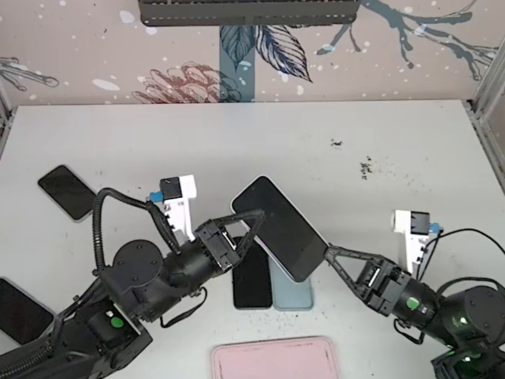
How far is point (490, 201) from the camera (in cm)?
109.0
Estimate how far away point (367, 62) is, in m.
1.217
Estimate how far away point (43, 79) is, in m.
1.230
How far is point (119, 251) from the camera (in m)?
0.574
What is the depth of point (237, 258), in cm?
64.6
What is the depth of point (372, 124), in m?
1.226
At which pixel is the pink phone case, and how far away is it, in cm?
(294, 368), 80.8 cm
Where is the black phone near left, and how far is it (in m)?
(9, 300), 0.924 m
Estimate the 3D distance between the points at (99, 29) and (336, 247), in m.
0.727
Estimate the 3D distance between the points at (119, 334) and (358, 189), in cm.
67.3
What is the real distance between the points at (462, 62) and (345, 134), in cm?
33.0
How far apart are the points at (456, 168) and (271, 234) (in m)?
0.633
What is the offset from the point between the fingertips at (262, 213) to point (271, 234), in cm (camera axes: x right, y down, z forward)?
1.3, 3.0, 0.5
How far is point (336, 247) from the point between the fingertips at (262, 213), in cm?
11.5
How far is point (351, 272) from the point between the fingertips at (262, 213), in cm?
15.3
